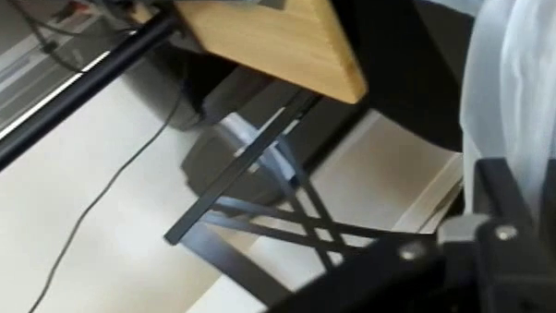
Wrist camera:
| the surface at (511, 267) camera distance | 10.8 cm |
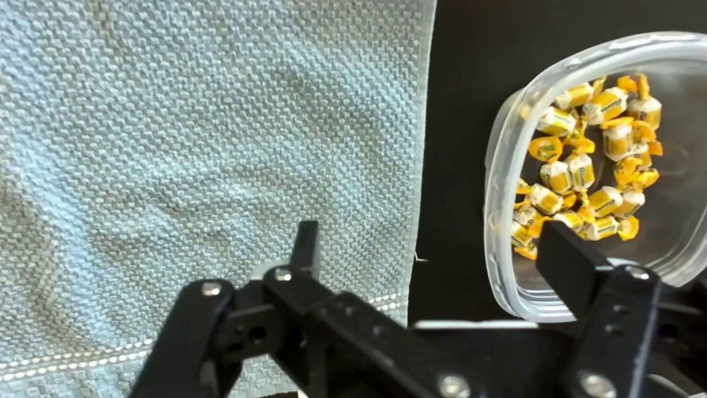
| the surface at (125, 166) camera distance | 21.6 cm |
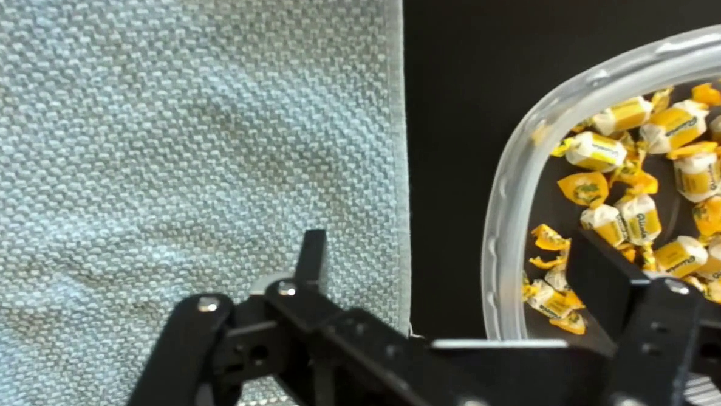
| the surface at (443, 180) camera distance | 21.1 cm |
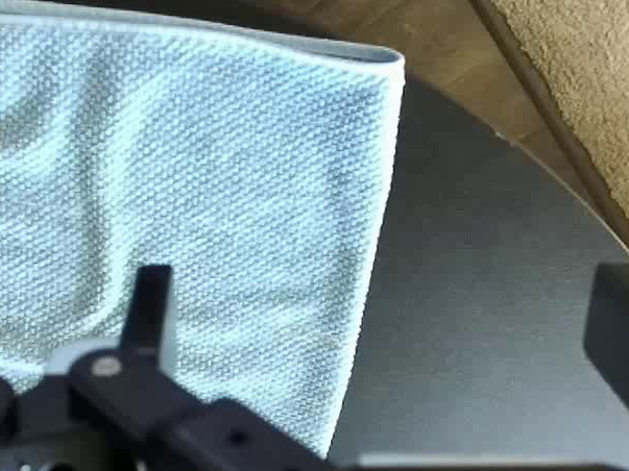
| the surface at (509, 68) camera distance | 131.0 cm |
